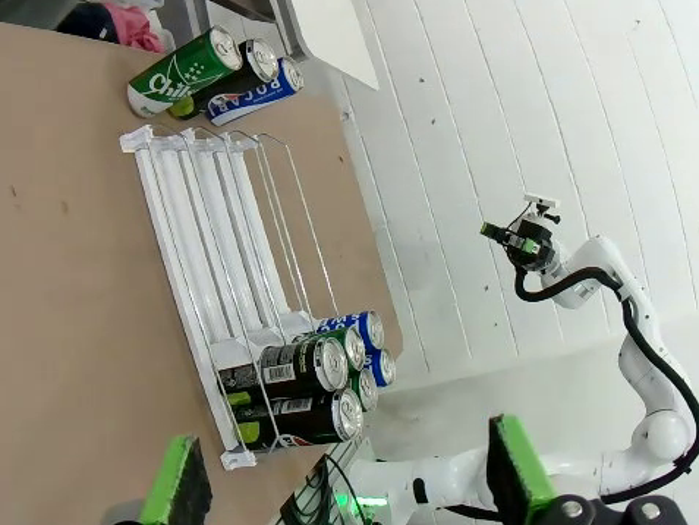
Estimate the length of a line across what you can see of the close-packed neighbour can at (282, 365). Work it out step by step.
Physical size ≈ 5.0 cm
Endpoints: (279, 346), (287, 396)
Size in pixels = √((287 − 279)² + (396 − 346)²) = 51 px
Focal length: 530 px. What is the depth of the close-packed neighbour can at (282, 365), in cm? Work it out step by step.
Depth = focal length × physical size ÷ size in pixels = 530 × 5.0 ÷ 51 = 52.0 cm
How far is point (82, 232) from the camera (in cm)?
44.0
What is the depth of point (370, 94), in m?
2.064
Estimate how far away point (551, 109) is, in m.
1.870
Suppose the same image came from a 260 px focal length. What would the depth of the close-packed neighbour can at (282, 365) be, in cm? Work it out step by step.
Depth = focal length × physical size ÷ size in pixels = 260 × 5.0 ÷ 51 = 25.5 cm
